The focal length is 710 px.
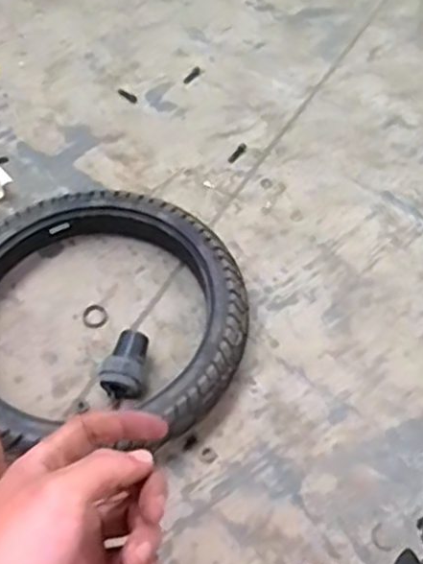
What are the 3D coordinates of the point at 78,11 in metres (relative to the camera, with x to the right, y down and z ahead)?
(-0.233, -0.470, 1.214)

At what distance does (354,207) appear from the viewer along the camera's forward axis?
1013 millimetres

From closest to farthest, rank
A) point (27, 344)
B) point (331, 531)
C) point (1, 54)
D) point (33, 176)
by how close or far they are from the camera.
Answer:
point (331, 531)
point (27, 344)
point (33, 176)
point (1, 54)

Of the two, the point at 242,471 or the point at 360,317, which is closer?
the point at 242,471

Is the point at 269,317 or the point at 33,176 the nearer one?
the point at 269,317

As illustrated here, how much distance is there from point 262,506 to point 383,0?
959 millimetres

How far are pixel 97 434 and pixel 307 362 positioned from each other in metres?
0.520

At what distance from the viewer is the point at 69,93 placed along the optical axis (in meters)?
1.119

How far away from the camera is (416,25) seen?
4.119ft

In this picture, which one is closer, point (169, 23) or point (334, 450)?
point (334, 450)

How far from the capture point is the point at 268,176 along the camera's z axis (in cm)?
104.3

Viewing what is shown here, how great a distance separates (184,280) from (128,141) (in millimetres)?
267

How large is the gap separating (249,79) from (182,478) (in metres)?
0.653

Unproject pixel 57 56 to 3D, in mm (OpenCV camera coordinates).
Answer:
(-257, -376, 1166)

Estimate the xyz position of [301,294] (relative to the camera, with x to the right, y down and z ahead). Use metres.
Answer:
(0.118, 0.017, 0.929)

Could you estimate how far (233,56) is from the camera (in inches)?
46.51

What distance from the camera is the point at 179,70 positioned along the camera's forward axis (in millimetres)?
1161

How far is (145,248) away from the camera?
0.961 metres

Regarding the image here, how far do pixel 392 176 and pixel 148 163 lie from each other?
14.46 inches

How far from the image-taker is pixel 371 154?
3.512 ft

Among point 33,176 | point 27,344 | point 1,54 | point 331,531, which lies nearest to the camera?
point 331,531

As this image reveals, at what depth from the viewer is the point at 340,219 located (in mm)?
1000

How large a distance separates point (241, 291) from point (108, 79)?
19.06 inches
